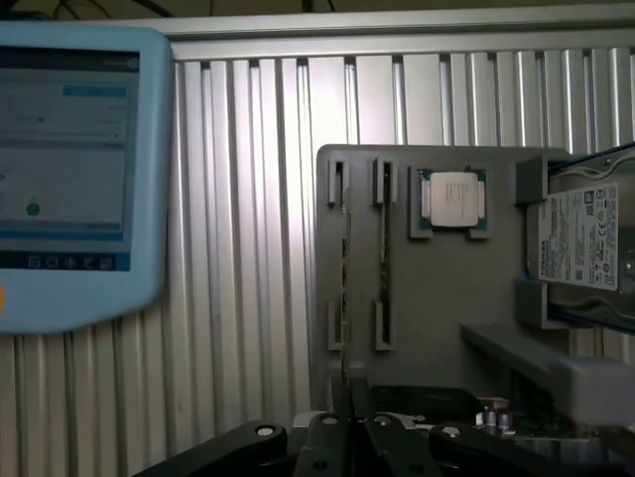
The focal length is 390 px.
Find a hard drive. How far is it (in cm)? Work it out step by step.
Position in the image: (586, 248)
Endpoints: (580, 162), (580, 316)
Span in the image = 316 - 162 = 154 px
Physical span ≈ 9.9 cm
Distance = focal length · physical span / span in the image = 390 · 9.9 / 154 = 25.1 cm
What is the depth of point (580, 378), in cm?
17.7
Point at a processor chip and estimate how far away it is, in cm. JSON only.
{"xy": [450, 199], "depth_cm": 30.1}
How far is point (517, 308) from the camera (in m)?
0.309
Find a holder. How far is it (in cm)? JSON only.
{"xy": [436, 287], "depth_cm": 31.3}
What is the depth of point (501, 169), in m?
0.316
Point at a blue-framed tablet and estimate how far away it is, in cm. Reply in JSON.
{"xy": [68, 178], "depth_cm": 28.6}
